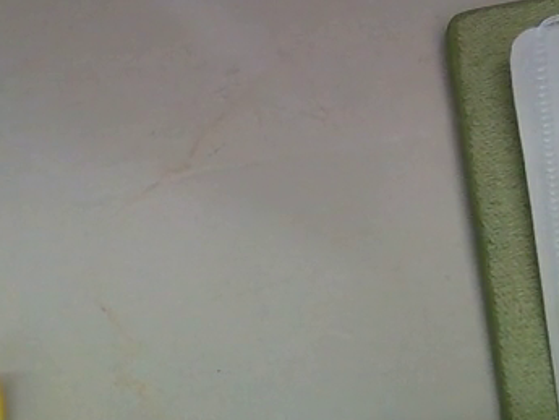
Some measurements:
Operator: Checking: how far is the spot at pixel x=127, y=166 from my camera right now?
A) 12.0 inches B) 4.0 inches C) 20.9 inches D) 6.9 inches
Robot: B
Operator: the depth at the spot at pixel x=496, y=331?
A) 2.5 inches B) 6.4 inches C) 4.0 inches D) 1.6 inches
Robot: C
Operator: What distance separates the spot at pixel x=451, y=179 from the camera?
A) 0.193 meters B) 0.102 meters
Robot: B
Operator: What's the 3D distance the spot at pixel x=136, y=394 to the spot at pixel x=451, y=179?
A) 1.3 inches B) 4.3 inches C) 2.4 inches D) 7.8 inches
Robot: C
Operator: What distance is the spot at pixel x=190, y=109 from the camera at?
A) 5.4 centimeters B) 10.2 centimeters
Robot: B
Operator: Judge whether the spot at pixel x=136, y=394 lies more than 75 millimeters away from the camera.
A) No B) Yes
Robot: B
